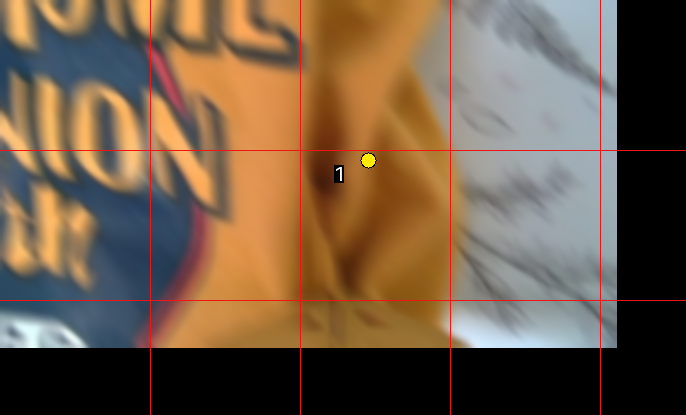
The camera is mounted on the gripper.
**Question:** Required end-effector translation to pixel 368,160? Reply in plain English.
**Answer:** To get to pixel 368,160: 0.6 centimetres to the right, 3.3 centimetres up and 0.9 centimetres forward.

